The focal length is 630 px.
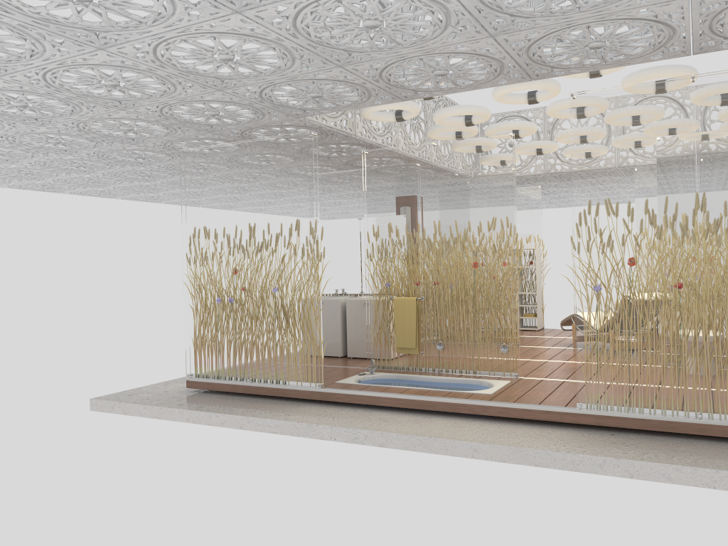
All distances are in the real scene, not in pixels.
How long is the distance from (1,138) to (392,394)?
531cm

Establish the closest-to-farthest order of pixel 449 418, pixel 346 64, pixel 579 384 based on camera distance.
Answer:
pixel 346 64 → pixel 579 384 → pixel 449 418

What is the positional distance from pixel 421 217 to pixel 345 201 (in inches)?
84.5

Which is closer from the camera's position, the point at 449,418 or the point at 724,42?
the point at 724,42

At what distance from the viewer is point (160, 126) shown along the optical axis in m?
6.78

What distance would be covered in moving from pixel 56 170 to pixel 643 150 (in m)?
8.29

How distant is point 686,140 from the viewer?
478cm

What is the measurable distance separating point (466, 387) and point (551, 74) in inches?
123

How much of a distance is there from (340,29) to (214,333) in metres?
3.95

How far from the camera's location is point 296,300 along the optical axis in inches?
255

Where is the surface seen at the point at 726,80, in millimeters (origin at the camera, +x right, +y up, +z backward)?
(2675, 1418, -4648)

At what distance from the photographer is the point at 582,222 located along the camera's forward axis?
5149 mm

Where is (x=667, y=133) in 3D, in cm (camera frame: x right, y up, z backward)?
(233, 107, -484)

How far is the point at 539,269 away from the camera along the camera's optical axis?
11.3 metres

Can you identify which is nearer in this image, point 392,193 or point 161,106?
point 161,106

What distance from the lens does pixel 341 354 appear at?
850 centimetres

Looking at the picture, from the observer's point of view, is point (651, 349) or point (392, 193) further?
point (392, 193)

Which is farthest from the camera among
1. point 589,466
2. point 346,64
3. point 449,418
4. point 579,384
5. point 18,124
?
point 18,124

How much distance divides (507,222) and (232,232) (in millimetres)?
2957

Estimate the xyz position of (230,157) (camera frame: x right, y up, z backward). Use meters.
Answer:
(-1.45, 1.26, -6.85)

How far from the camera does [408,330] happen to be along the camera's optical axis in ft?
23.6

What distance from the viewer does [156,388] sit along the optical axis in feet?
24.7

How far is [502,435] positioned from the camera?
5.10 metres
